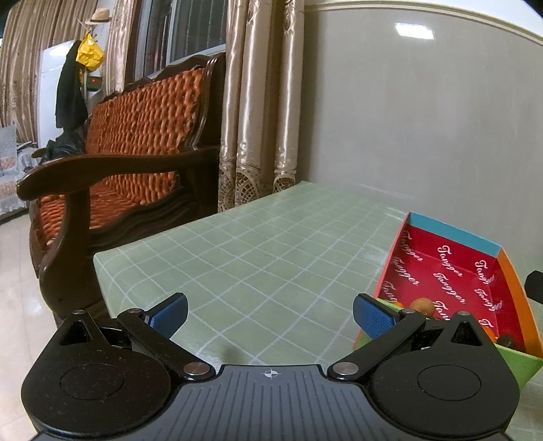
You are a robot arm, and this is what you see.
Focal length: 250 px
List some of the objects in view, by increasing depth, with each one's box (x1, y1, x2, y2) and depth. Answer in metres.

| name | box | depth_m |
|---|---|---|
| brown round fruit | [409, 298, 435, 317] | 0.197 |
| brown wooden bench | [17, 53, 225, 323] | 0.553 |
| beige curtain | [219, 0, 304, 211] | 0.608 |

